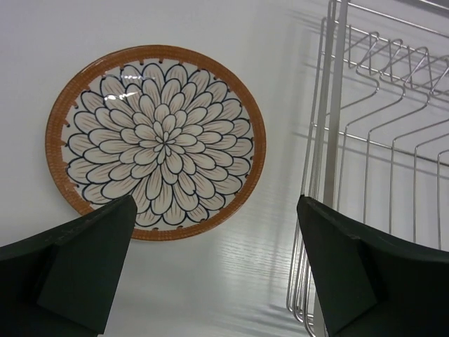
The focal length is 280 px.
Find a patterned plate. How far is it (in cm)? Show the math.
Pixel: (155, 123)
Edge pixels: (59, 96), (254, 185)
Size in the image = sqrt((254 - 59)**2 + (185 - 96)**2) = 214 px
True size ~ 20.3 cm
Distance = focal length * true size / size in the image = 280 * 20.3 / 214 = 26.6 cm
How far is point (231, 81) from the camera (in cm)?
29.9
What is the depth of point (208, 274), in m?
0.263
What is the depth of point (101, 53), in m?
0.316
